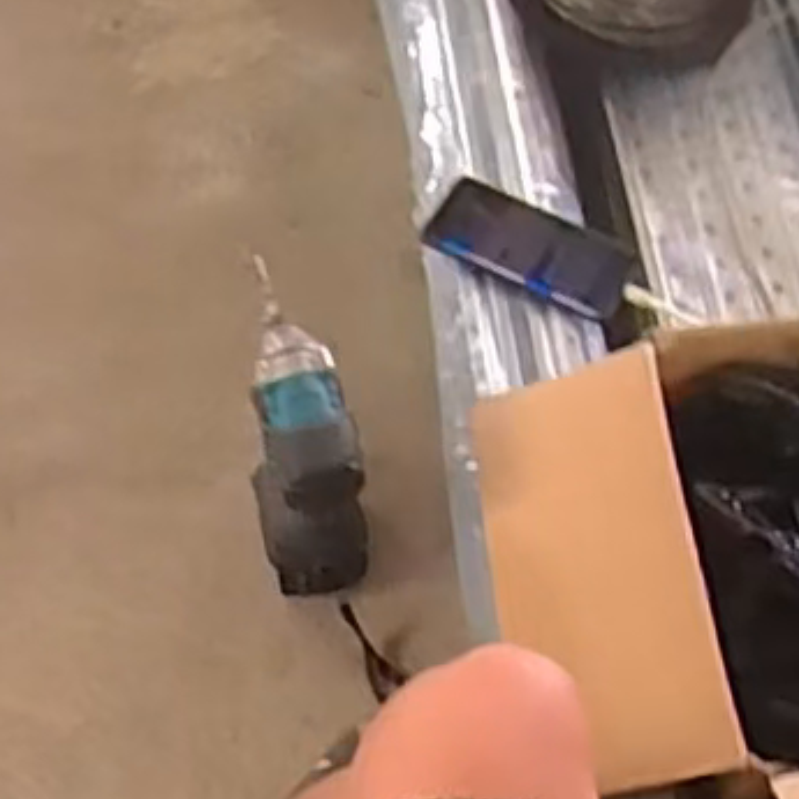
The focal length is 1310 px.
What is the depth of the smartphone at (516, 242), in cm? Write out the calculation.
Edges: (429, 214), (629, 302)
Physical size across the view ≈ 17.2 cm
Size in the image = sqrt((629 - 429)^2 + (302 - 214)^2) = 219 px
Distance from the camera = focal length * physical size / size in the image = 1310 * 17.2 / 219 = 102.9 cm
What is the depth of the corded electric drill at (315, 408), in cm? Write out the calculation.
Edges: (263, 261), (289, 598)
Physical size across the view ≈ 25.6 cm
Size in the image = sqrt((289 - 263)^2 + (598 - 261)^2) = 338 px
Distance from the camera = focal length * physical size / size in the image = 1310 * 25.6 / 338 = 99.2 cm
